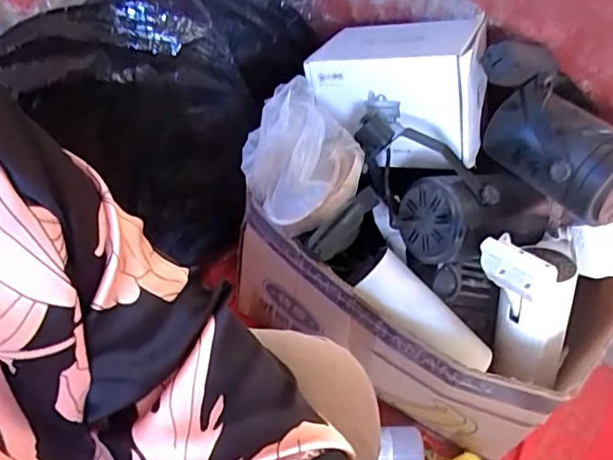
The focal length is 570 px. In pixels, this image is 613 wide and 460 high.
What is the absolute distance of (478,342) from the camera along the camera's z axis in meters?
0.673

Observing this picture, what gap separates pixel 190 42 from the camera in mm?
793

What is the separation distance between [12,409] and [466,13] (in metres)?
0.646

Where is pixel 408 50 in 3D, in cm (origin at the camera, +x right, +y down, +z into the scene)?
(12.1, -21.4, 68.2)

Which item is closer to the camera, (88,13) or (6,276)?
(6,276)

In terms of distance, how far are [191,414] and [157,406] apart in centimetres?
1.8

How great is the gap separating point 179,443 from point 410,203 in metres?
0.442

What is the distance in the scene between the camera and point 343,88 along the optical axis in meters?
0.704

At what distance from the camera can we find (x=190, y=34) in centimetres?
79.3

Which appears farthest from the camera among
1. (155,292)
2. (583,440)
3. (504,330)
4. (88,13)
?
(583,440)

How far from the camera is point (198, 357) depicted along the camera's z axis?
0.983 ft

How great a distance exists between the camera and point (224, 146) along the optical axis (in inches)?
33.35

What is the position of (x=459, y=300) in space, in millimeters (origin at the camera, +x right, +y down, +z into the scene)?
(194, 90, 725)

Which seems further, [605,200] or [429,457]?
[429,457]

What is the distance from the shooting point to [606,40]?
2.052 ft

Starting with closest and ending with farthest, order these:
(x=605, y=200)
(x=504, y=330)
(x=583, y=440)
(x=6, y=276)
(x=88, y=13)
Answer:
(x=6, y=276), (x=605, y=200), (x=504, y=330), (x=88, y=13), (x=583, y=440)

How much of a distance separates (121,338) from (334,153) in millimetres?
415

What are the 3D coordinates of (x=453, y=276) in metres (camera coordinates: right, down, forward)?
(0.182, 0.058, 0.707)

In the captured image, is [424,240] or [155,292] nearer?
[155,292]

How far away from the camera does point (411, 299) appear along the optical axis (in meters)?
0.659

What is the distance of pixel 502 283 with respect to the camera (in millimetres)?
588

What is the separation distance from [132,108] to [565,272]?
603 mm

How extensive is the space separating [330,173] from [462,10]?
27.3 centimetres
